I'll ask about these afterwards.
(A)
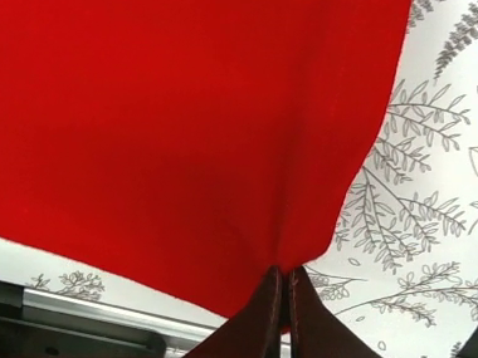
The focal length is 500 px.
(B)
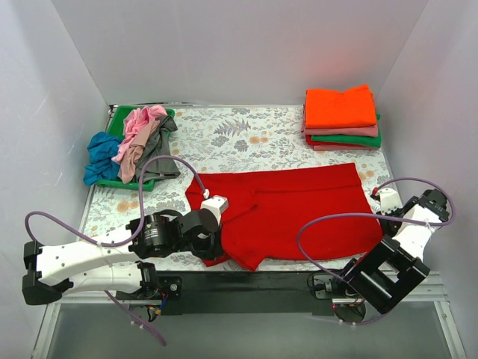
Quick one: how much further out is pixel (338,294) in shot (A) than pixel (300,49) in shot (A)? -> 59 millimetres
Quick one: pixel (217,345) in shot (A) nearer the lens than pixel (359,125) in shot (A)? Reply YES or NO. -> YES
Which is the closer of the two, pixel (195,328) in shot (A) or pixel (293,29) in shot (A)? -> pixel (293,29) in shot (A)
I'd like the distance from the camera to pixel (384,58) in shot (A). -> 155 millimetres
